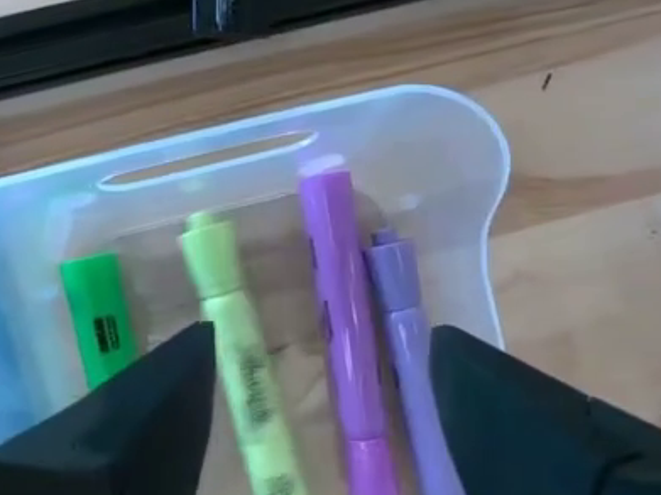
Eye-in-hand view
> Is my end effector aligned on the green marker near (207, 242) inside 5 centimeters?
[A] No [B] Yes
B
